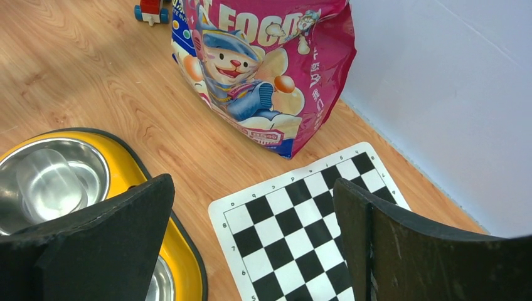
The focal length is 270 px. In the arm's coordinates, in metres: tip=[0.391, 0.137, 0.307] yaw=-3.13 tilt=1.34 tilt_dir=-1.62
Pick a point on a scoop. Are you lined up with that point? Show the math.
Scoop: pixel (52, 190)
Where the gripper would land if lowered straight down: (215, 243)
Gap right in the image: about -0.236 m
Gap up in the image: about 0.063 m
Image right, in the arm's axes = (cos(yaw), sin(yaw)) = (cos(-3.13), sin(-3.13)) = (-1.000, -0.012)
Image up, in the arm's axes = (-sin(yaw), cos(yaw)) = (0.012, -1.000)
Move = gap right * image right + gap up * image up = -0.236 * (-1.000, -0.012) + 0.063 * (0.012, -1.000) = (0.237, -0.060) m
New position = tip + move = (0.391, 0.137) + (0.237, -0.060) = (0.628, 0.077) m
Distance to move = sqrt(0.237^2 + (-0.060)^2) = 0.244 m
Lined up (within 0.02 m)? 0.244 >= 0.02, so no
